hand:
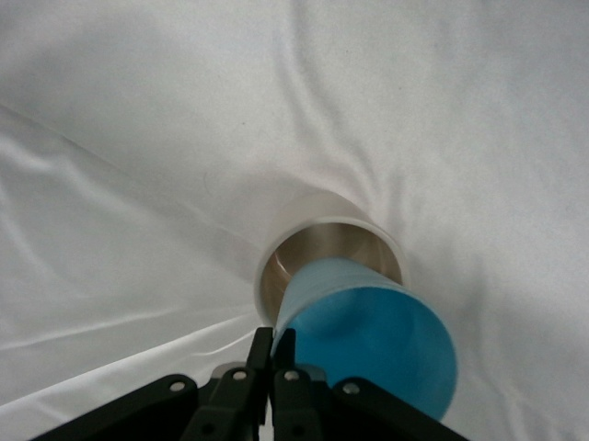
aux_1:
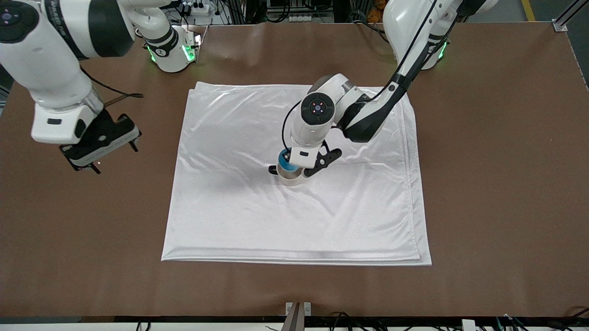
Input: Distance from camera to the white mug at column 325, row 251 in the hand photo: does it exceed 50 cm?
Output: no
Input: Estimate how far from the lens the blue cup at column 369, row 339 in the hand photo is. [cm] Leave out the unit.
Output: 21.2
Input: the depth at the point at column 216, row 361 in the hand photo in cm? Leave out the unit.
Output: 32.4
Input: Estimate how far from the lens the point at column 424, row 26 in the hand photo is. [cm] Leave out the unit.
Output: 25.0
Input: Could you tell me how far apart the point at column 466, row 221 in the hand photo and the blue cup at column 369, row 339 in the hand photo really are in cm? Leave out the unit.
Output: 14.5
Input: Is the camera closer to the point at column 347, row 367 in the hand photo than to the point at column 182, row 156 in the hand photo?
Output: yes
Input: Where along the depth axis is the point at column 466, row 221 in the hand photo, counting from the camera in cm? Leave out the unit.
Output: 29.3
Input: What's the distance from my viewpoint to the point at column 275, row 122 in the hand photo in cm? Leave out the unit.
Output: 26.5
